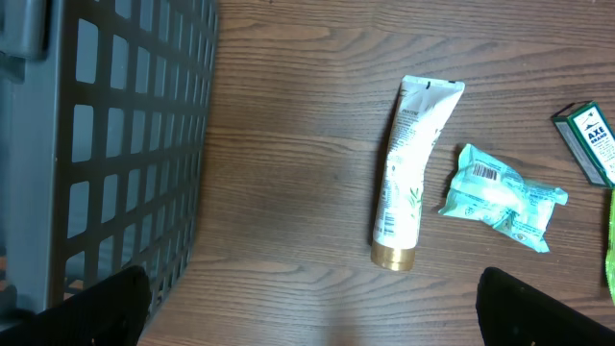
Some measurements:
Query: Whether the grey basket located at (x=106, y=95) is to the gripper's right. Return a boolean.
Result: false
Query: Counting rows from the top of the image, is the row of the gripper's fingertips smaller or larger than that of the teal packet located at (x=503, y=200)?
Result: larger
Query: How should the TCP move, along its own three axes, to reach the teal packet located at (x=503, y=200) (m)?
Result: right by 0.203 metres, down by 0.095 metres, forward by 0.208 metres
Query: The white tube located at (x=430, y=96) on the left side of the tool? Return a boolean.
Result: false
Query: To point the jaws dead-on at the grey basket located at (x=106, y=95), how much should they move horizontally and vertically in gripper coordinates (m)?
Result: left by 0.097 metres, up by 0.040 metres
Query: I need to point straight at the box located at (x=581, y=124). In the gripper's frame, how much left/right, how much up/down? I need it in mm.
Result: right by 286 millimetres, down by 24 millimetres
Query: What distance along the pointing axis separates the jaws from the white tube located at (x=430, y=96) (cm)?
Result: 24.3 centimetres
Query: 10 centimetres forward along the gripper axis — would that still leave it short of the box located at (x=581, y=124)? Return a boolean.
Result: true
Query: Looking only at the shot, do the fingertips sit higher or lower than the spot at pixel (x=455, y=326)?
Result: higher
